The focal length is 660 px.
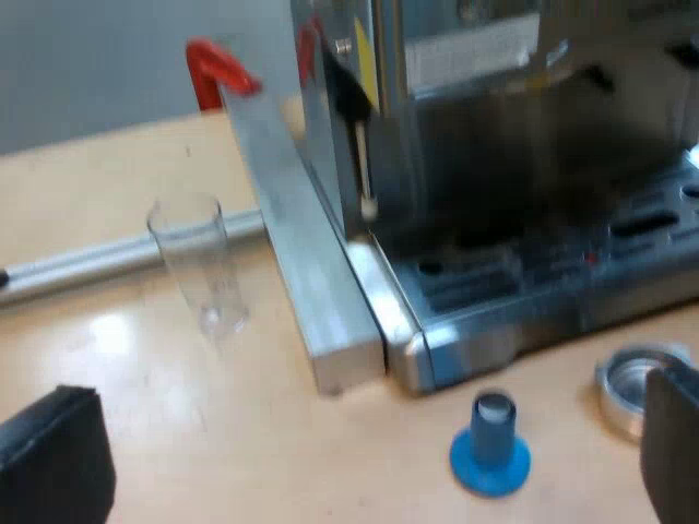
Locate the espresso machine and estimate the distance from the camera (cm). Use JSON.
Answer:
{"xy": [524, 142], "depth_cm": 51.8}

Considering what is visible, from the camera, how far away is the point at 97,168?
0.738 metres

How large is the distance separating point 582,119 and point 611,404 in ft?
0.739

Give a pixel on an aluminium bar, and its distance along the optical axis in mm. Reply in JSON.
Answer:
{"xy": [300, 251], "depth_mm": 528}

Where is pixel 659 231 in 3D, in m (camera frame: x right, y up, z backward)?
(0.224, 0.035, -0.498)

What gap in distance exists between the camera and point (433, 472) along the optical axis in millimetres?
435

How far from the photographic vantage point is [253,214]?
60.4cm

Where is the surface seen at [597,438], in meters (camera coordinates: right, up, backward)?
(0.158, -0.106, -0.442)

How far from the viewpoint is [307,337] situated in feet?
1.513

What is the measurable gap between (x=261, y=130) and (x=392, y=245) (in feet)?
0.769

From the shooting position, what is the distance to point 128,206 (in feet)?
2.231

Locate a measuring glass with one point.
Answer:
(202, 262)

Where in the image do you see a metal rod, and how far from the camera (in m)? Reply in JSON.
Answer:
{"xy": [97, 262], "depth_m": 0.574}

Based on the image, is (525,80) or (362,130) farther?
(362,130)

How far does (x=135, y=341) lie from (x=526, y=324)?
1.020ft

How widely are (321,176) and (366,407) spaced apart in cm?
21.1

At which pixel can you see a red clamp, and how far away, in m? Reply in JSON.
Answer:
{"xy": [218, 68], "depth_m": 0.741}

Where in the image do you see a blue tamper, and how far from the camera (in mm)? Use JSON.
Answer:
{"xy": [492, 445], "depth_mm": 396}

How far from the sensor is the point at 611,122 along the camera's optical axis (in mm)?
531

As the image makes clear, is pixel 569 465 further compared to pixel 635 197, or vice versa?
pixel 635 197

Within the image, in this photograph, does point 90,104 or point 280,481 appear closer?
point 280,481

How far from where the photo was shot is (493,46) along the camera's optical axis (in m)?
0.324

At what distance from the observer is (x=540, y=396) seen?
0.469 m
